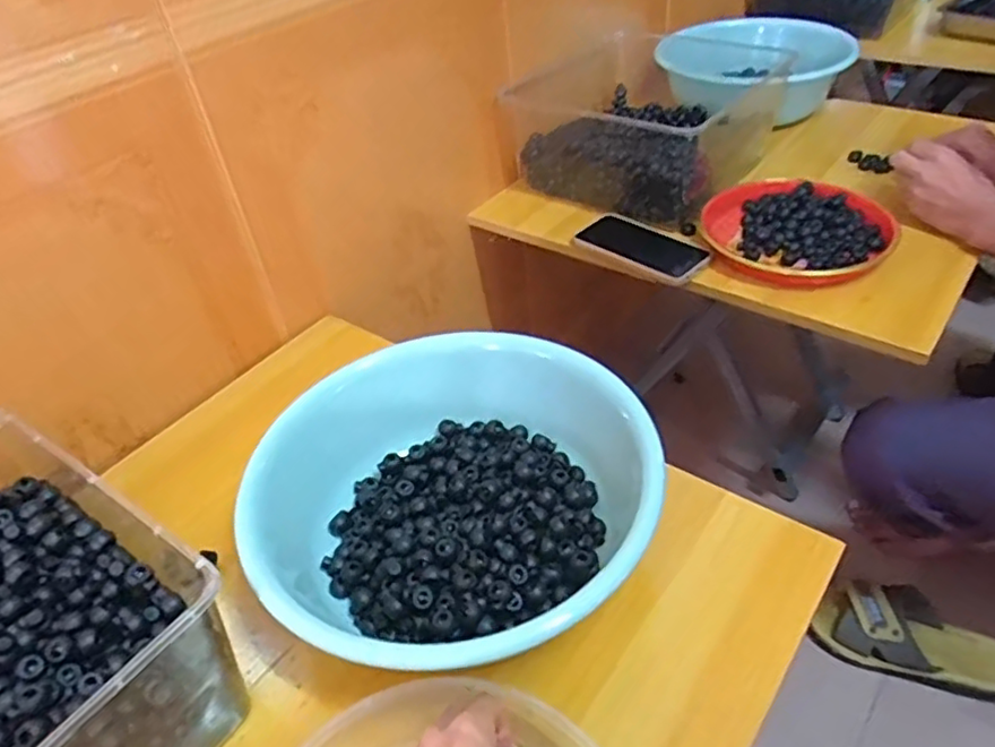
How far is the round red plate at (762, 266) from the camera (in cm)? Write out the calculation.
Edges: (699, 233), (900, 233)
Physical span ≈ 23.9 cm
Span in pixels = 900 − 699 = 201 px
Focal length ≈ 700 px
Distance from the camera = focal length × physical span / span in pixels = 700 × 23.9 / 201 = 83.2 cm
